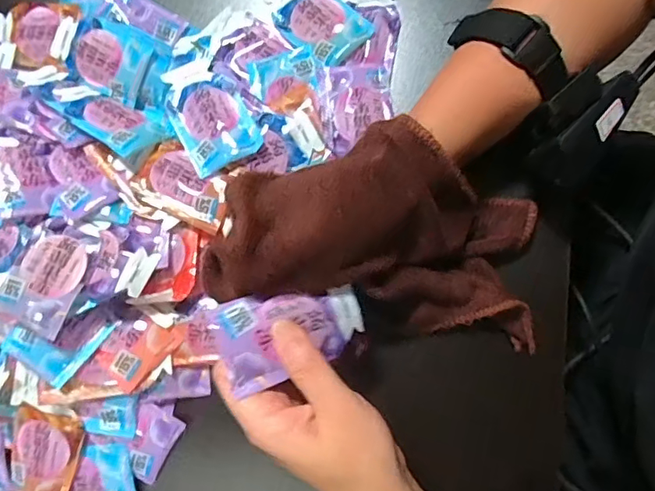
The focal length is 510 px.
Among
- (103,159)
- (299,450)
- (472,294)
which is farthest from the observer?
(103,159)

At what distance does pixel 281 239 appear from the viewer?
261 millimetres

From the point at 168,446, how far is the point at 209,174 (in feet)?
0.589

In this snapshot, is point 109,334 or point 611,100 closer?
point 611,100

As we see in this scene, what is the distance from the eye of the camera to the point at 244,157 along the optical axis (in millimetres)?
339

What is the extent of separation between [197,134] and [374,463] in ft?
0.759

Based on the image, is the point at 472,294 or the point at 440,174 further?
the point at 472,294

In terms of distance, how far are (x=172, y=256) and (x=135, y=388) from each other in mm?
86

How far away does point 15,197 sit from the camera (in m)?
0.334

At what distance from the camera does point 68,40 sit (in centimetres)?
38.1

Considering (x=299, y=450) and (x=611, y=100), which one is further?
(x=611, y=100)

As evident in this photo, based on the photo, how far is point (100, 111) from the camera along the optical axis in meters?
0.352

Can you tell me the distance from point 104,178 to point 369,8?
21.4 cm

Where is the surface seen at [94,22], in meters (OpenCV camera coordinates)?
(-0.161, -0.155, 0.370)

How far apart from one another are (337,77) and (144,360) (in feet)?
0.734

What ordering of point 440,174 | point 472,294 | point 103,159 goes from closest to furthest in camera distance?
point 440,174
point 472,294
point 103,159

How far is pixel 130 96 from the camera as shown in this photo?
1.196 ft

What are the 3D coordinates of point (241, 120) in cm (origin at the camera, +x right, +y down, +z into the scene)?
(-5.6, -8.2, 34.3)

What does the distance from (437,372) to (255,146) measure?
0.235 meters

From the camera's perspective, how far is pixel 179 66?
0.359 m

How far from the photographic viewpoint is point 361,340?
295mm

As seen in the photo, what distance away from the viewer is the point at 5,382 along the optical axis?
333 mm

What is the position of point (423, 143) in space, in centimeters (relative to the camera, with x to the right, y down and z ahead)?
(5.2, -5.5, 27.6)
